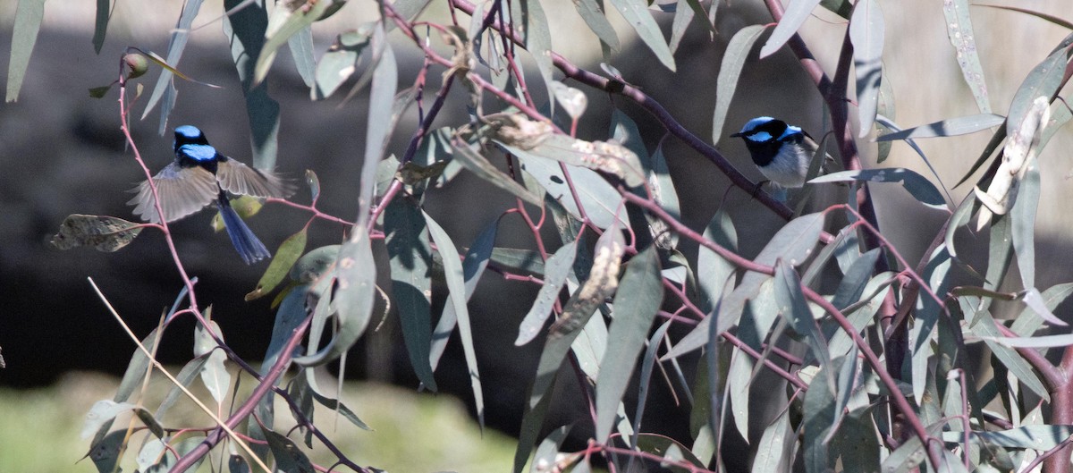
**Question:** Need to know how long the drooping leaf at (458, 306) is before moving on. No need to be exact. Use a full sentence.
**Answer:** The longest visible dimension of the drooping leaf at (458, 306) is 0.15 meters.

**Question:** Depth estimate for the drooping leaf at (458, 306), please. No need to be exact. Use a full sentence.
**Answer:** The depth of the drooping leaf at (458, 306) is 0.83 meters.

